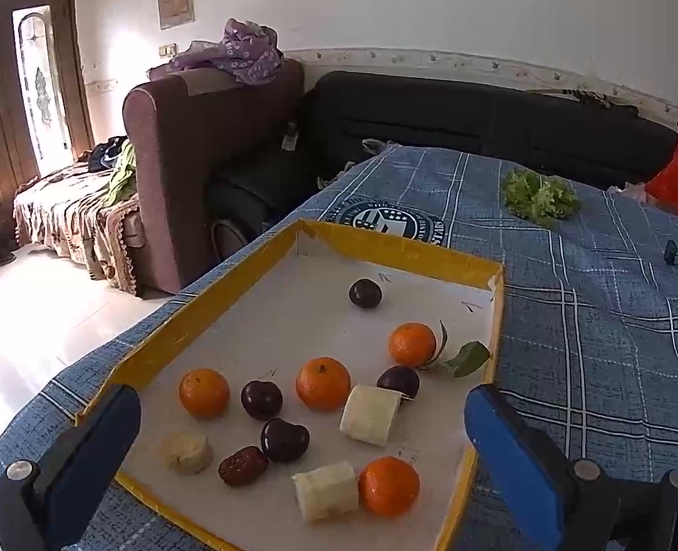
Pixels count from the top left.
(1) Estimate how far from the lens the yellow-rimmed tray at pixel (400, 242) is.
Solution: ~39.4cm
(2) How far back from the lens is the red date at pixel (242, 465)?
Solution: ~20.2cm
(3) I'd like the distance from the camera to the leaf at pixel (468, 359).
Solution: ~26.4cm
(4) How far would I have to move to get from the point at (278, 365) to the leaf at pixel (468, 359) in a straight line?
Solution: ~14.6cm
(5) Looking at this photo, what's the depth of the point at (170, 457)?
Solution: ~20.0cm
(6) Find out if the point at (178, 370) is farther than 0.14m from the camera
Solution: yes
